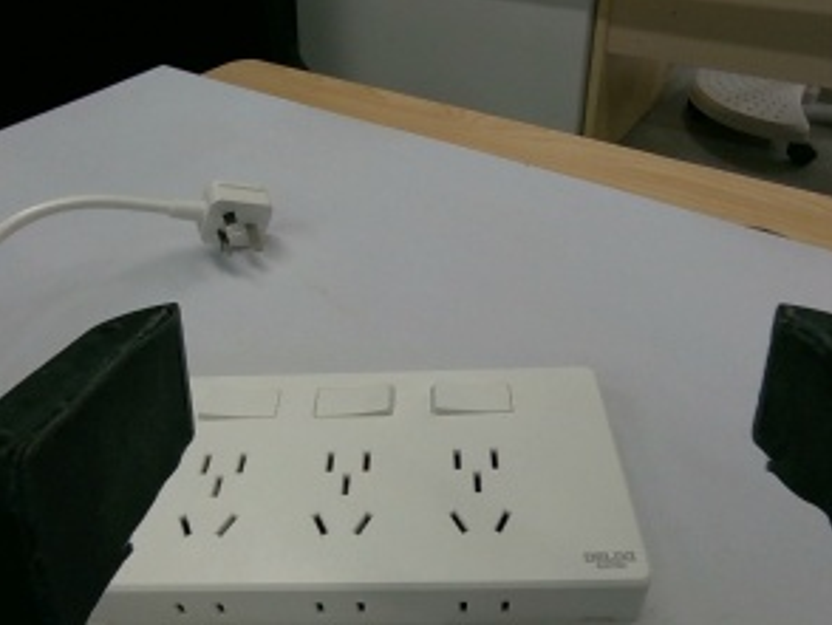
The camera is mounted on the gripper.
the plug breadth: 3.3 cm
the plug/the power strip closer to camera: the power strip
